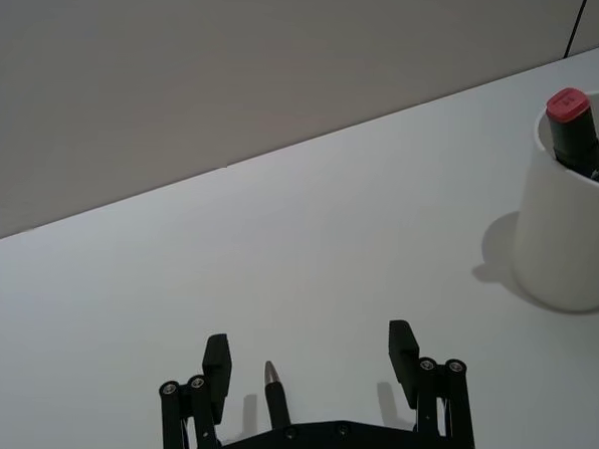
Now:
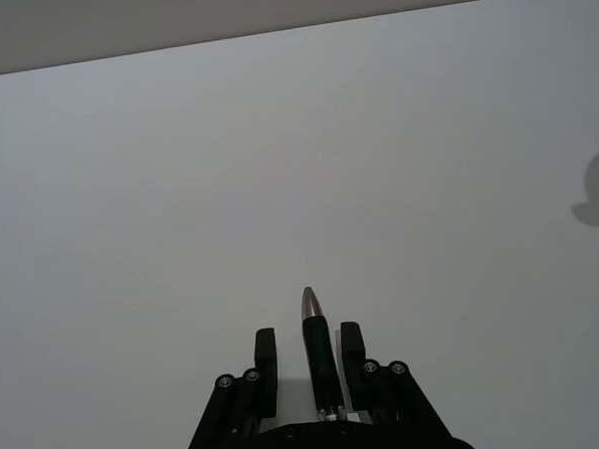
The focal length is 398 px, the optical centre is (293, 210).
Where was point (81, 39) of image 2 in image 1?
[100, 194]
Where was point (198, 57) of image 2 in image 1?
[185, 193]
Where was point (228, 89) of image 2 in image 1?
[208, 215]
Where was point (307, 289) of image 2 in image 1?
[268, 363]
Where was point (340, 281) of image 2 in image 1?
[294, 353]
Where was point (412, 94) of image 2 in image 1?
[347, 197]
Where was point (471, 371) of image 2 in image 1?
[394, 411]
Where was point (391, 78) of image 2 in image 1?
[330, 187]
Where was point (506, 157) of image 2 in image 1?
[421, 236]
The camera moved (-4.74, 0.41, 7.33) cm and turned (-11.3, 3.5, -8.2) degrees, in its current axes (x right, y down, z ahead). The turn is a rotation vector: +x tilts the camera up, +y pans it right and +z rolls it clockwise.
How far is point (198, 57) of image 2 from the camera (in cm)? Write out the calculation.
In image 1: (185, 193)
Lens distortion: small
Without the rotation = (185, 193) rotated by (11.3, -3.5, 8.2) degrees = (164, 94)
Shift in y = 94 - 57 = 37 px
Pixels from centre = 94 - 210 = -116 px
Depth = (focal length * move down - pixels from centre * move ahead) / shift = (398 * 0.41 - (-116) * 7.33) / 37 = (163.18 - (-850.28)) / 37 = 1013.46 / 37 = 27.4 cm
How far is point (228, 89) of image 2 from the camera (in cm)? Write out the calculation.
In image 1: (208, 215)
Lens distortion: small
Without the rotation = (208, 215) rotated by (11.3, -3.5, 8.2) degrees = (186, 121)
Shift in x = 186 - 228 = -42 px
Pixels from centre = 186 - 293 = -107 px
Depth = (focal length * move right - pixels from centre * move ahead) / shift = (398 * (-4.74) - (-107) * 7.33) / (-42) = (-1886.52 - (-784.31)) / (-42) = -1102.21 / (-42) = 26.2 cm
